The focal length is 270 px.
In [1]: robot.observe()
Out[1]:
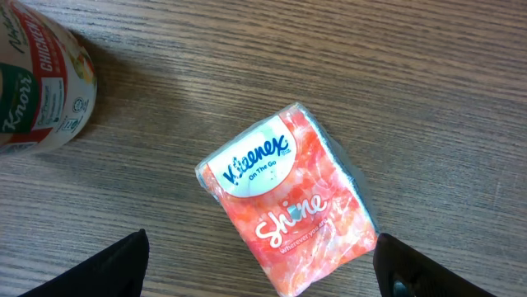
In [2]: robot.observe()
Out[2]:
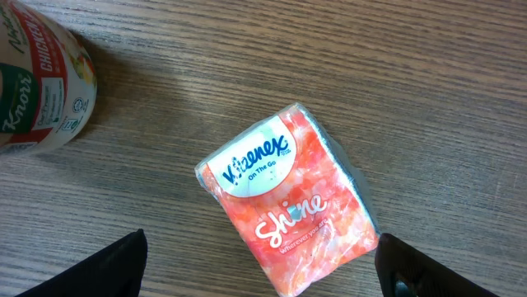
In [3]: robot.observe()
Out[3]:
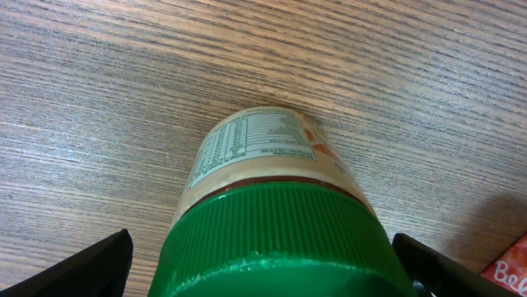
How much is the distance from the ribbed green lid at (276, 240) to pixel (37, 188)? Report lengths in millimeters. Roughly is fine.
146 mm
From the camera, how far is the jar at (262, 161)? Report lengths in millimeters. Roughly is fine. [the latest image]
73 mm
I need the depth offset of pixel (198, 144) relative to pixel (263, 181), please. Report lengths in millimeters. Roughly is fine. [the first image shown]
27 mm
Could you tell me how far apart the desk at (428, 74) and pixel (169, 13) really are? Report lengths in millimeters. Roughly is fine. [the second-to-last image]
135 mm
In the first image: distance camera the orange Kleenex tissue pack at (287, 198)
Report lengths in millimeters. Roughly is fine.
113 mm
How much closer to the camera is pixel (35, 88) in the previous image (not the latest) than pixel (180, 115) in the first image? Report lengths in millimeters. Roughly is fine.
43 mm
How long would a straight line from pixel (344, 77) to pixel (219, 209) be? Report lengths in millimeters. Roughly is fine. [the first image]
94 mm
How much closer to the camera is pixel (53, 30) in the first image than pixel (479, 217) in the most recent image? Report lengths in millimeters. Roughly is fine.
47 mm
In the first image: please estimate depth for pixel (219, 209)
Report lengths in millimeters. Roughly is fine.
141 mm
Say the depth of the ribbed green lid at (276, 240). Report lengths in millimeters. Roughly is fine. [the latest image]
52 mm
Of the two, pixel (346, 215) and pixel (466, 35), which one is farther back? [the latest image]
pixel (466, 35)
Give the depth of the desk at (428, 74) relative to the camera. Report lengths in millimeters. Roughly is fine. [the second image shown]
136 mm
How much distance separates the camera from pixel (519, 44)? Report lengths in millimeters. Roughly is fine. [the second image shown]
136 mm
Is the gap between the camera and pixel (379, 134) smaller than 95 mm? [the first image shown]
nope
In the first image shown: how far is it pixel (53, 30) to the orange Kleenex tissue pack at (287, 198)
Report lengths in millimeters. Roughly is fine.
119 mm
